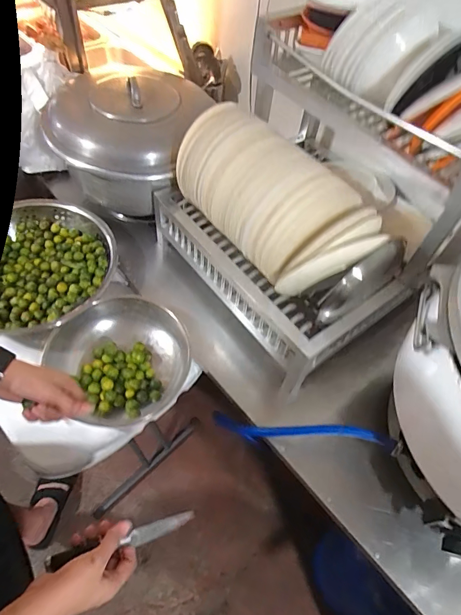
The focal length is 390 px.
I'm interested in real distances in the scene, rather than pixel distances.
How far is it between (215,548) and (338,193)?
3.947 feet

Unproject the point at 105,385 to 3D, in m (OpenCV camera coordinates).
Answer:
(-0.252, 0.158, 0.790)

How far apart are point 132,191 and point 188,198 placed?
0.453 ft

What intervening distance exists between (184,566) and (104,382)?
32.65 inches

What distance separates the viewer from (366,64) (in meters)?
0.77

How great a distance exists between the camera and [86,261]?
3.116ft

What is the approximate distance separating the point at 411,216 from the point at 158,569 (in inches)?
50.13

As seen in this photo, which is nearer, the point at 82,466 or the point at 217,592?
the point at 82,466

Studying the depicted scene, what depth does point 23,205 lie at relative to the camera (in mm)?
1004

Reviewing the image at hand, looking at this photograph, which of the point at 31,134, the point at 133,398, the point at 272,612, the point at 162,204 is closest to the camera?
the point at 133,398

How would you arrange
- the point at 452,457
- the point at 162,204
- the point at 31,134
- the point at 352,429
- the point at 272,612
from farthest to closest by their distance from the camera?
1. the point at 272,612
2. the point at 31,134
3. the point at 162,204
4. the point at 352,429
5. the point at 452,457

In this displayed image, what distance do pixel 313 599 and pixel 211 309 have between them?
0.97 meters

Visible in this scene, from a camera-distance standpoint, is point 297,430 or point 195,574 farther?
point 195,574

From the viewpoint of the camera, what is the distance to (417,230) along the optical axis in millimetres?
898

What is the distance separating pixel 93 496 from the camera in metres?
1.29

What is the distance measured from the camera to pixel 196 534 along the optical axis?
134.0 centimetres

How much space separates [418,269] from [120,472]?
3.698ft

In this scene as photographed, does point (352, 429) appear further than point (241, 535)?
No

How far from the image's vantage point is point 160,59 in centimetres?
151.2

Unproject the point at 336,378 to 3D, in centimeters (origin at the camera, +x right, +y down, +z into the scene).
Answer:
(24.3, 16.3, 90.2)

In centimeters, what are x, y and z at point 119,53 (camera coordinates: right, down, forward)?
(-43.9, -100.7, 155.3)

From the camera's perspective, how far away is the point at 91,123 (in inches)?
35.52

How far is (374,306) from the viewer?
0.77 m
